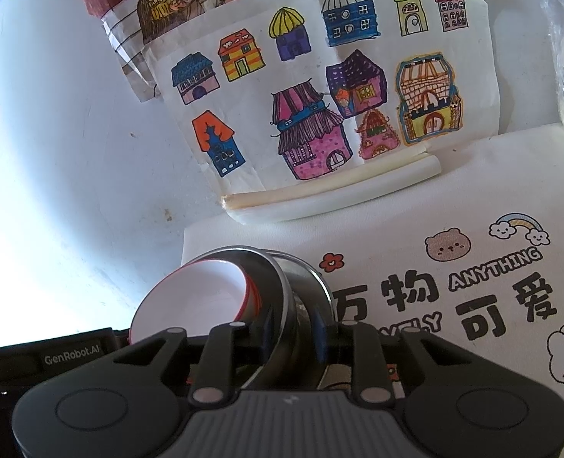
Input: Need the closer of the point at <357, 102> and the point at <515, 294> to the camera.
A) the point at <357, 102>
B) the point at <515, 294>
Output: B
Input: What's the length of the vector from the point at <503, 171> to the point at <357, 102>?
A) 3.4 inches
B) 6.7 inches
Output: B
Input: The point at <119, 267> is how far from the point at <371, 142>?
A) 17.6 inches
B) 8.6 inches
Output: A
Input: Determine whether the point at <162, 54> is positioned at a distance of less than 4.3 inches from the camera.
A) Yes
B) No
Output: B
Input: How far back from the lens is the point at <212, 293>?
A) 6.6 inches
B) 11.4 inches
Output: A
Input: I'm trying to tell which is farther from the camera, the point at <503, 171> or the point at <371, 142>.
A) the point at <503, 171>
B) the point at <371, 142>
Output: B
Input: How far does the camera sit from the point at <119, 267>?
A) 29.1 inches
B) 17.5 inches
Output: B
